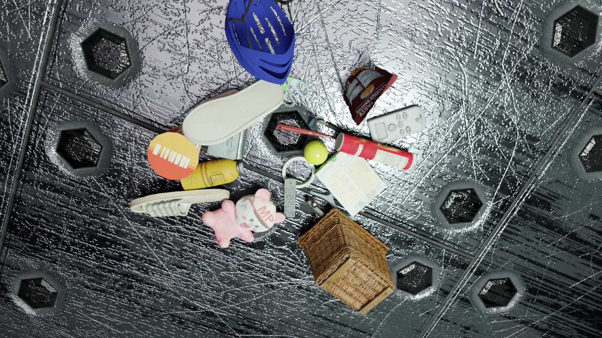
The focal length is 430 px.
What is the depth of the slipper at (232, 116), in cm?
108.3
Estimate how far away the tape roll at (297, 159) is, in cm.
120.8
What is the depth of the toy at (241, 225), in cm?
121.9
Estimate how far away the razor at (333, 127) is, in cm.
116.6
